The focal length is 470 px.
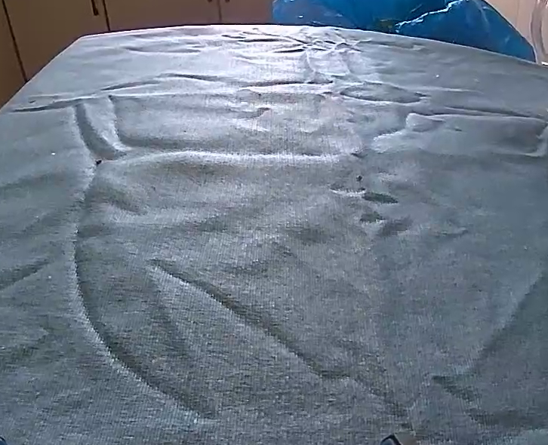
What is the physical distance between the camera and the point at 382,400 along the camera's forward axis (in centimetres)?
16.9

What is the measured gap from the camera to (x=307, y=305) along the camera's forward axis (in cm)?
20.6

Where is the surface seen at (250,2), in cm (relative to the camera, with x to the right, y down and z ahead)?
(-4.7, -70.8, 137.2)

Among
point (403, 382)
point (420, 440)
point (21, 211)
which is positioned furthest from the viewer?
point (21, 211)

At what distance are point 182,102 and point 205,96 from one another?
0.02 metres

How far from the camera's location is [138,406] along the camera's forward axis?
161mm

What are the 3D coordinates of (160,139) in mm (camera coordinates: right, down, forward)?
(-78, -60, 318)

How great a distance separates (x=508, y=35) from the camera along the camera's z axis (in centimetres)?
69.4

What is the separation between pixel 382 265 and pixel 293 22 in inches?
23.54

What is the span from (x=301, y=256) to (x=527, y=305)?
123 millimetres

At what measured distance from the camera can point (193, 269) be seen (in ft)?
0.72

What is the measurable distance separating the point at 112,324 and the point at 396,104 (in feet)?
0.98

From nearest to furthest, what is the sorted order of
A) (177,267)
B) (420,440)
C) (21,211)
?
(420,440) → (177,267) → (21,211)

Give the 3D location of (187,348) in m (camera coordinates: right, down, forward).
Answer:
(-0.035, 0.052, 0.184)

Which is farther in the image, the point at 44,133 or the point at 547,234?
the point at 44,133

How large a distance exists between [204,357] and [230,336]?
0.050 feet

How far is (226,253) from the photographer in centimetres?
22.9

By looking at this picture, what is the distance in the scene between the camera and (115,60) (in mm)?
460

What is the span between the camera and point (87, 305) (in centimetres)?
19.9

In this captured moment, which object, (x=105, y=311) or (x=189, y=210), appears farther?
(x=189, y=210)

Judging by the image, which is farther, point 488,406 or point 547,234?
point 547,234

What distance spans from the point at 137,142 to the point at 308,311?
186 mm

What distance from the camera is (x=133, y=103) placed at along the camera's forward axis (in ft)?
1.20
